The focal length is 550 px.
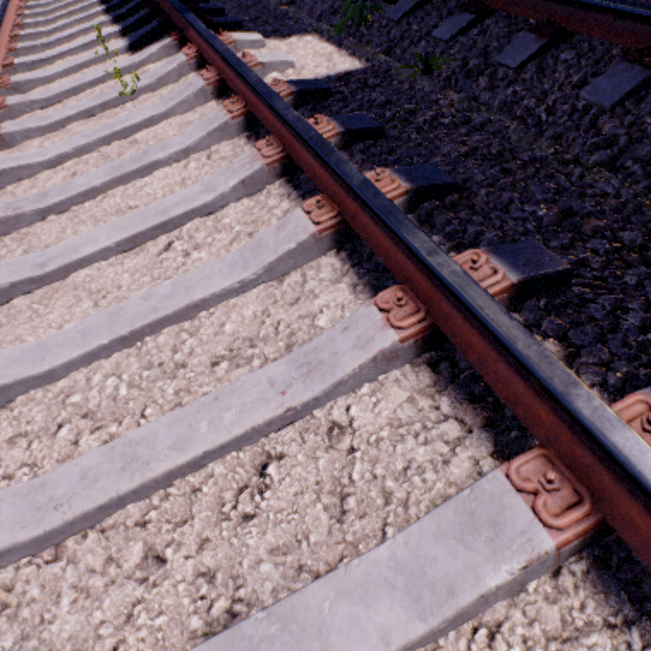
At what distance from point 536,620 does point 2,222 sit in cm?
344

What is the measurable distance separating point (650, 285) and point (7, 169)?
4041 millimetres

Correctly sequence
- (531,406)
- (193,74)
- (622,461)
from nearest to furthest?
1. (622,461)
2. (531,406)
3. (193,74)

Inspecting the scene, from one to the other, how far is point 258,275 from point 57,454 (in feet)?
3.40

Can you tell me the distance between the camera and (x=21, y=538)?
1.75m

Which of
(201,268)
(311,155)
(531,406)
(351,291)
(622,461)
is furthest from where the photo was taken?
(311,155)

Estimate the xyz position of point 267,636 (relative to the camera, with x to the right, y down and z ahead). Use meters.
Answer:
(-0.14, 0.75, 1.40)

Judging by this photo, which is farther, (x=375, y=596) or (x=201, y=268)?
(x=201, y=268)

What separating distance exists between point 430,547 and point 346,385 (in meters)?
0.61

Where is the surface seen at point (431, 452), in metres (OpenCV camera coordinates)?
(0.32, 0.38, 1.70)

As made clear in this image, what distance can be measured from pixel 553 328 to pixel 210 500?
1.26m

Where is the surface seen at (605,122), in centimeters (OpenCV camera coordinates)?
(142, -103, 272)

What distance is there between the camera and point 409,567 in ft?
4.65

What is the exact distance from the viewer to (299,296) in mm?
2336

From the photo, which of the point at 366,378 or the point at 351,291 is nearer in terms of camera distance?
the point at 366,378

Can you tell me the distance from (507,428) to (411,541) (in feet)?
1.56

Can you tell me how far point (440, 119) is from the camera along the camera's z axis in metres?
3.17

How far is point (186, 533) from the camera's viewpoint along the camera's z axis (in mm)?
1722

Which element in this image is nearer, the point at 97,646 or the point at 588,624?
the point at 588,624

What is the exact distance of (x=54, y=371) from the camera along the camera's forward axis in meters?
2.31

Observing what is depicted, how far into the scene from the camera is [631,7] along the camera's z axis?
2.86m

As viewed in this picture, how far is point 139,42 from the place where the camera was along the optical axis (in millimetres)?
5619

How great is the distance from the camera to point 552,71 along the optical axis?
124 inches
